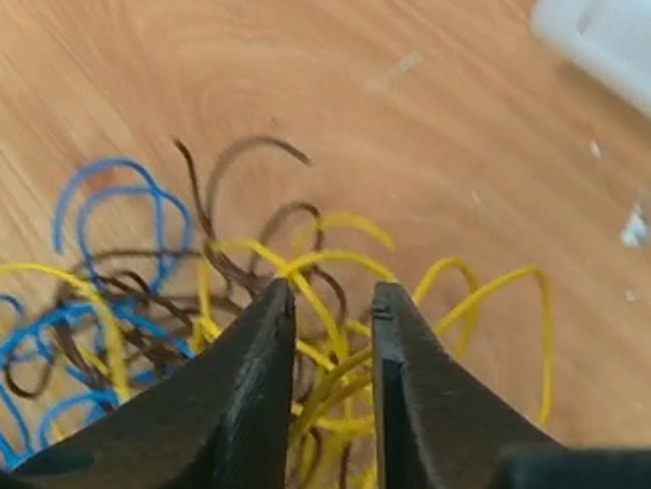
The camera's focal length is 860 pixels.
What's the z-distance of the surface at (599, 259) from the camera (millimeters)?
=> 249 mm
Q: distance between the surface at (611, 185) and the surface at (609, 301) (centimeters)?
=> 3.7 cm
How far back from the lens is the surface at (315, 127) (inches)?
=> 11.2 in
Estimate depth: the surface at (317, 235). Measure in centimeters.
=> 27.0 cm
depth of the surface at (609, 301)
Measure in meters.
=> 0.245 m
